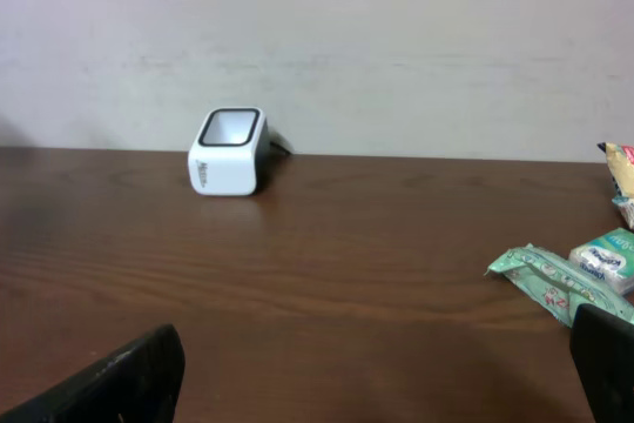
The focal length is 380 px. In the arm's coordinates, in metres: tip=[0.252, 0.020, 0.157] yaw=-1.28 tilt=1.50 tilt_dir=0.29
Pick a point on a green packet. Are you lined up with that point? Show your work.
Green packet: pixel (562, 286)
Spot straight below the gripper: below the picture
Offset right in the picture ~ 0.152 m
Offset up in the picture ~ 0.166 m
Picture right, in the arm's axes = (cos(yaw), sin(yaw)) = (cos(-1.28), sin(-1.28)) = (0.287, -0.958)
Picture up, in the arm's axes = (-sin(yaw), cos(yaw)) = (0.958, 0.287)
Move = offset right * picture right + offset up * picture up = 0.152 * (0.287, -0.958) + 0.166 * (0.958, 0.287) = (0.203, -0.098) m
Goal = tip + move = (0.252, 0.020) + (0.203, -0.098) = (0.455, -0.078) m
Distance to move = sqrt(0.203**2 + (-0.098)**2) = 0.225 m
Lined up (within 0.02 m)? 0.225 >= 0.02, so no
